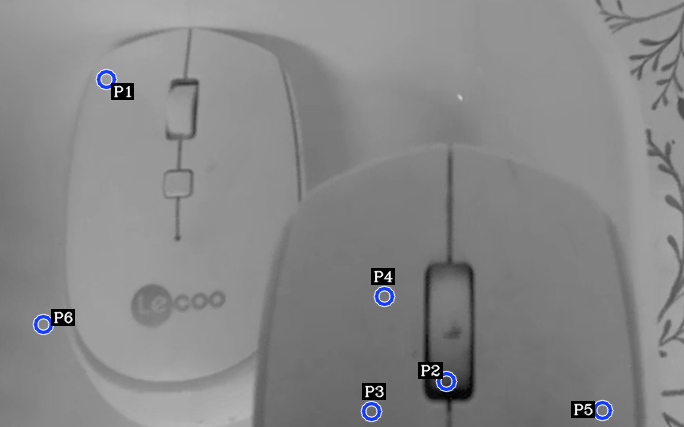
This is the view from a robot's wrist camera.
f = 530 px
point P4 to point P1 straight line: 10.5 cm.
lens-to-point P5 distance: 7.1 cm.
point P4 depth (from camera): 7.7 cm.
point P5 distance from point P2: 2.3 cm.
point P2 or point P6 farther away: Point P6.
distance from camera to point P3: 7.5 cm.
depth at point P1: 14.9 cm.
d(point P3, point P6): 11.9 cm.
